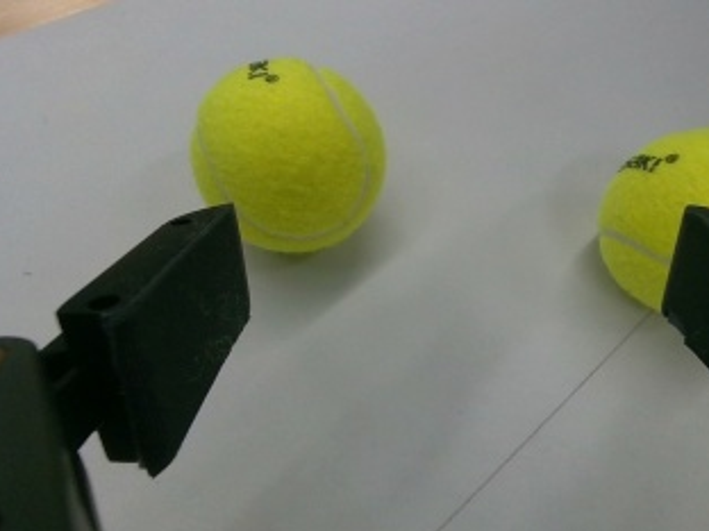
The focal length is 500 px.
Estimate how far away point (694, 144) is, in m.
0.16
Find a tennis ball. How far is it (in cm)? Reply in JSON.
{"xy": [285, 137], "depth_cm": 14.3}
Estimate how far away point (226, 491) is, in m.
0.15
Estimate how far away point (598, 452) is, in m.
0.17
